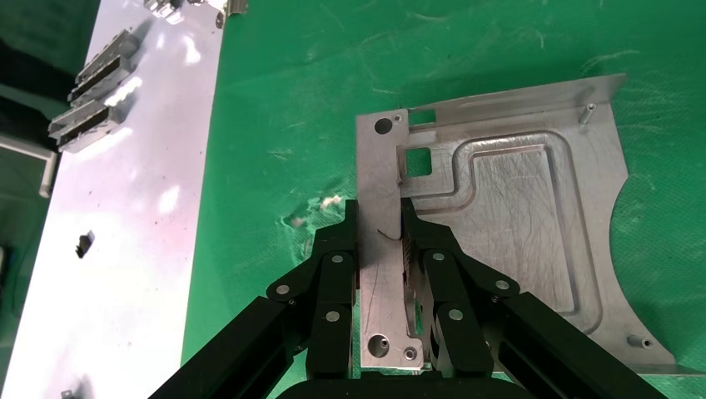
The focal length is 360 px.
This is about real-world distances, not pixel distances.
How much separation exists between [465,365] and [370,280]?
0.071 metres

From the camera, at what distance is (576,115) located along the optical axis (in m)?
0.171

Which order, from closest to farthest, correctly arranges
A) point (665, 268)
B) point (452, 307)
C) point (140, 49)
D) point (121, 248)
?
point (452, 307) < point (665, 268) < point (121, 248) < point (140, 49)

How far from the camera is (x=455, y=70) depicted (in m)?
0.203

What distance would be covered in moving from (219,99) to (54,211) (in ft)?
1.567

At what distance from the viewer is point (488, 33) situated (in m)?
0.201

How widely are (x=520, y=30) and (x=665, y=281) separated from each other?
0.139 meters

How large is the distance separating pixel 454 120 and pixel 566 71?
0.194ft

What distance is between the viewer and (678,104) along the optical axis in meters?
0.156

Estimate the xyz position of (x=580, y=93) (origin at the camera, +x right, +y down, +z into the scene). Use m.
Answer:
(0.105, -0.051, 0.166)

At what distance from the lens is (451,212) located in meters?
0.180

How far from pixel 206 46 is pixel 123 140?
186 mm

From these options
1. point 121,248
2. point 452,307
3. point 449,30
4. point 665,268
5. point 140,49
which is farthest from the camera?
point 140,49

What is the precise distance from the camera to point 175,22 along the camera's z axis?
0.556m

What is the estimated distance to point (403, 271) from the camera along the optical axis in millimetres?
147

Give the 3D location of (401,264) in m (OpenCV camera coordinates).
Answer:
(0.019, 0.025, 0.148)

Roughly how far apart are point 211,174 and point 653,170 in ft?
0.818

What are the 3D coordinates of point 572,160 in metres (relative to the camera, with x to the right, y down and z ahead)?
(0.102, -0.021, 0.168)

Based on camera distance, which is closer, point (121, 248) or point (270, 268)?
point (270, 268)

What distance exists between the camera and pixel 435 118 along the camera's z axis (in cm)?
19.1

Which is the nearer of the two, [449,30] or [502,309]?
[502,309]

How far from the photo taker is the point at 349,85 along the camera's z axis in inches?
9.10

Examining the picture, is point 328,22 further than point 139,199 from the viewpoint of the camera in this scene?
No
